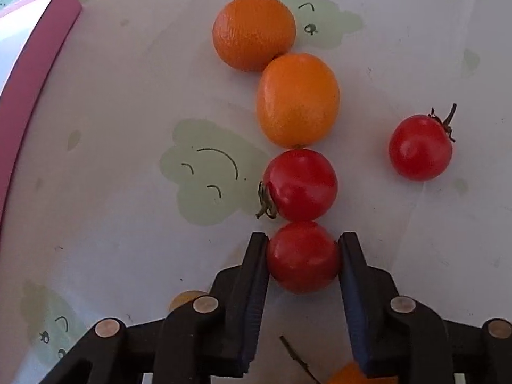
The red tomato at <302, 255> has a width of 2.5 cm.
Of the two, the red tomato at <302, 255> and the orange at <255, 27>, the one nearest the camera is the red tomato.
